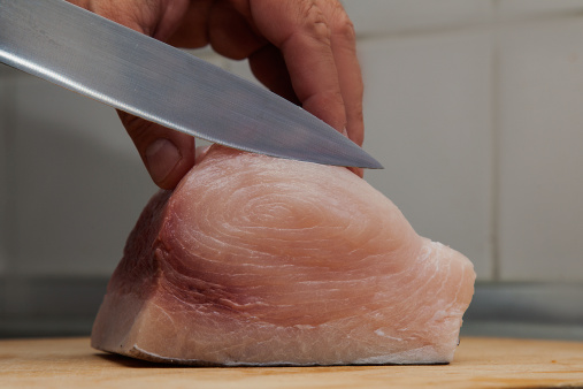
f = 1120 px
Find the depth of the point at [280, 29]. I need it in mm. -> 617 mm
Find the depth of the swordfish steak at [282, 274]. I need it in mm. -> 503 mm
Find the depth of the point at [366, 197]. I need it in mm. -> 525 mm
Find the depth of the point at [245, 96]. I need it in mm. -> 514 mm
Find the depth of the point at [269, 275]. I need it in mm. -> 502 mm
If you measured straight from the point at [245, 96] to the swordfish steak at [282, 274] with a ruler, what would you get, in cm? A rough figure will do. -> 8 cm
